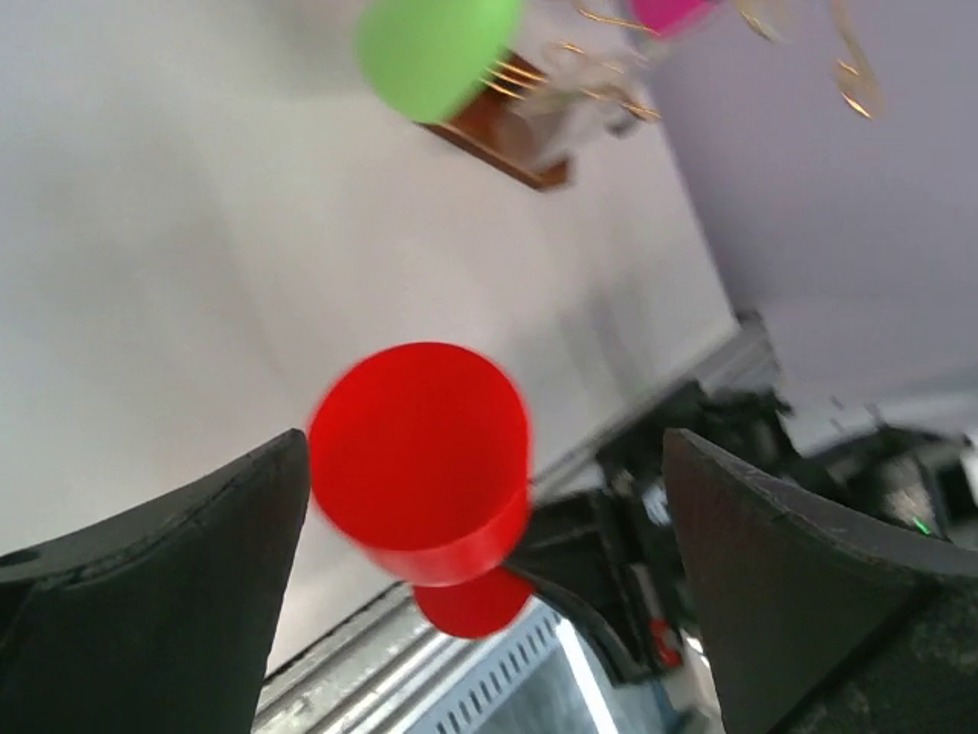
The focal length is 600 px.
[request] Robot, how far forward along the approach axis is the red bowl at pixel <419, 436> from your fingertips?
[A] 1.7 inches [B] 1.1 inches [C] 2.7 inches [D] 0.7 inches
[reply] A
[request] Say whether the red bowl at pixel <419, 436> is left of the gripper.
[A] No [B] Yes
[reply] B
